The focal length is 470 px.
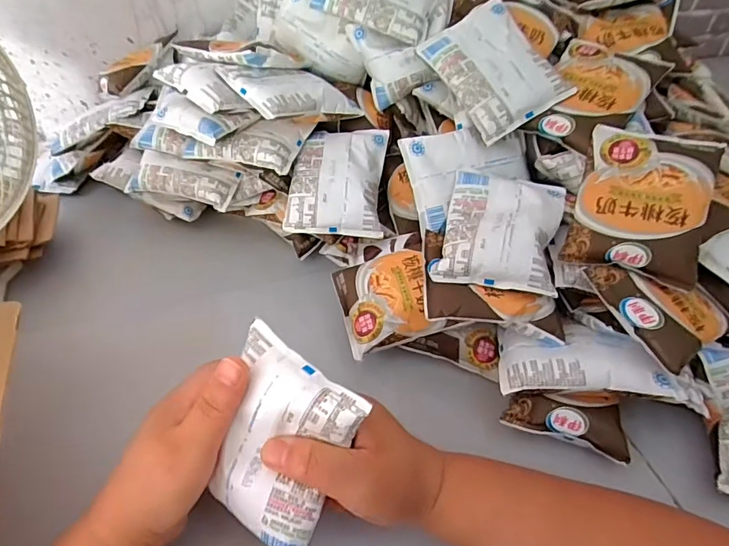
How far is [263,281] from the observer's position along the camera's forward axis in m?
0.502

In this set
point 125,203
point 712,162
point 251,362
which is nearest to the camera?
point 251,362

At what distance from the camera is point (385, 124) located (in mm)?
538

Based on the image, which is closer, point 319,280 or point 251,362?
point 251,362

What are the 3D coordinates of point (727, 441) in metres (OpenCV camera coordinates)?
(0.270, 0.126, 0.359)

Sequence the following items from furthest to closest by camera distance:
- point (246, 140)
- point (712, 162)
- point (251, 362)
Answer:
point (246, 140) > point (712, 162) > point (251, 362)

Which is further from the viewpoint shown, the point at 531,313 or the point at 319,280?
the point at 319,280

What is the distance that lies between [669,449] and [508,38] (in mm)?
388

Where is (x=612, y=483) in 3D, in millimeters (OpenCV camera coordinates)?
(196, 167, 380)

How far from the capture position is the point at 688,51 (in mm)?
580

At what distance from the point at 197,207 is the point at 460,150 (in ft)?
1.031

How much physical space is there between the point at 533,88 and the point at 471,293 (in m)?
0.207

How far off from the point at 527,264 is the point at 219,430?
0.839 feet

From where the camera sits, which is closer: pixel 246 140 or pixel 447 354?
pixel 447 354

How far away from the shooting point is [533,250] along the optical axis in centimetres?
37.8

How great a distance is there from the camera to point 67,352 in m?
0.409

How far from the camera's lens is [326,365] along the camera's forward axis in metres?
0.452

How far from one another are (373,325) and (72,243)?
1.260ft

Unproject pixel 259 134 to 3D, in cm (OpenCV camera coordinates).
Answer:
(-10.6, -14.0, 47.3)

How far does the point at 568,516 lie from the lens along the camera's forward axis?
0.287 meters

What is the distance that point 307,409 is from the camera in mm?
272

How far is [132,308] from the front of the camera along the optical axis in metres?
0.453

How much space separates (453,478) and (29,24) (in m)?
0.751
